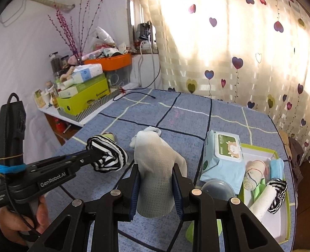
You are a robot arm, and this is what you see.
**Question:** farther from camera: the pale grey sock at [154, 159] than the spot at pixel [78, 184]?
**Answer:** no

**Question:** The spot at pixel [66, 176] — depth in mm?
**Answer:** roughly 103 mm

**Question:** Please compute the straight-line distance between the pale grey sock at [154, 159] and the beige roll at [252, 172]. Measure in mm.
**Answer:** roughly 261 mm

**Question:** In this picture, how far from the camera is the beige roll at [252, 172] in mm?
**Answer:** roughly 218 mm

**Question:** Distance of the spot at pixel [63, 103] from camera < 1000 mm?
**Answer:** yes

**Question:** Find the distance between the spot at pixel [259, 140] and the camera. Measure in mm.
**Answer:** roughly 349 mm

